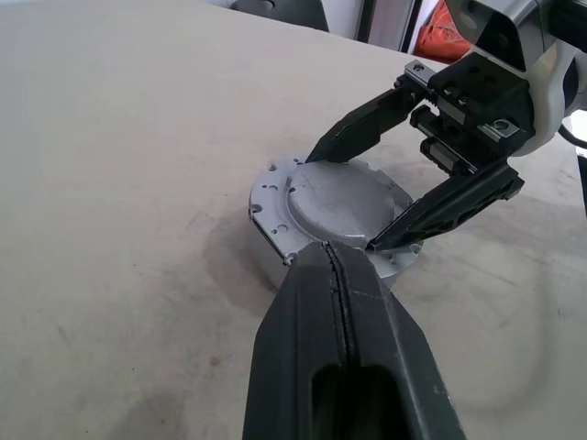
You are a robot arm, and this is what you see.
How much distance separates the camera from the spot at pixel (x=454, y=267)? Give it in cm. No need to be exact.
Around 21 centimetres
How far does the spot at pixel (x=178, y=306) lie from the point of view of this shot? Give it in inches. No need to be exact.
Around 7 inches
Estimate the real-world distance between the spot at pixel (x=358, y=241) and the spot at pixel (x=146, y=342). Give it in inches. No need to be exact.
Around 4 inches
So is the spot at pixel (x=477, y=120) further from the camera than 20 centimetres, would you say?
No
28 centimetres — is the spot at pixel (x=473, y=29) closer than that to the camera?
Yes
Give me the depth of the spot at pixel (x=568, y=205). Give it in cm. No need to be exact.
Around 27 centimetres
